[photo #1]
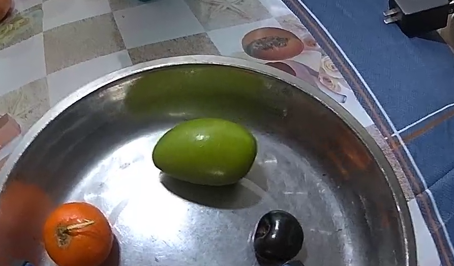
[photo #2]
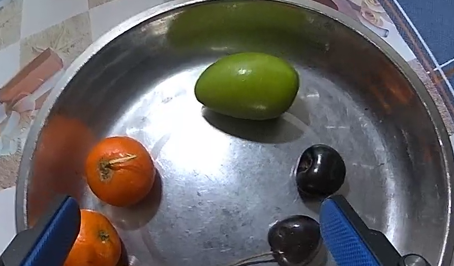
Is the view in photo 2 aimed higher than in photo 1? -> no
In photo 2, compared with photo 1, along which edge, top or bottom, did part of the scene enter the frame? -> bottom
